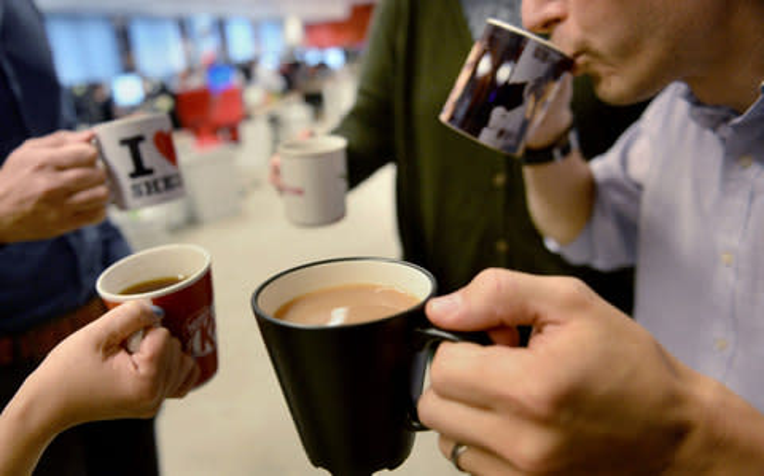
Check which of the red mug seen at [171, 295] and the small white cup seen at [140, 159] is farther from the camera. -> The small white cup is further.
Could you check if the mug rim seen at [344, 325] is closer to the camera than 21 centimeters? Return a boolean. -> false
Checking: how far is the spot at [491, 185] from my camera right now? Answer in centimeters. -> Depth: 82.0 centimeters.
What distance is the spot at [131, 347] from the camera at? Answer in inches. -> 13.4 inches from the camera.
